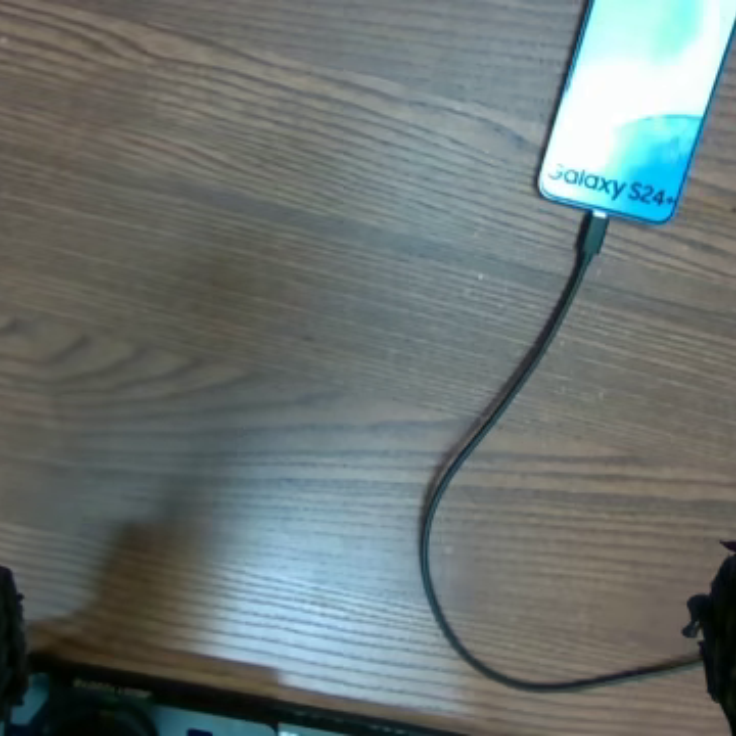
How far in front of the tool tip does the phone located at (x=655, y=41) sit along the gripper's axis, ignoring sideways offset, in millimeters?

299

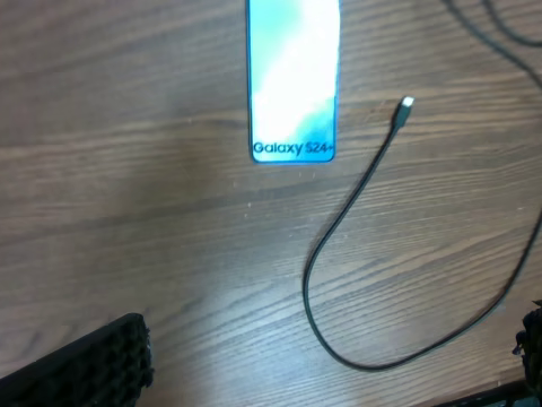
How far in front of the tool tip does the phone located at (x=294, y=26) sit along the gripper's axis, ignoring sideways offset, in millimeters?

262

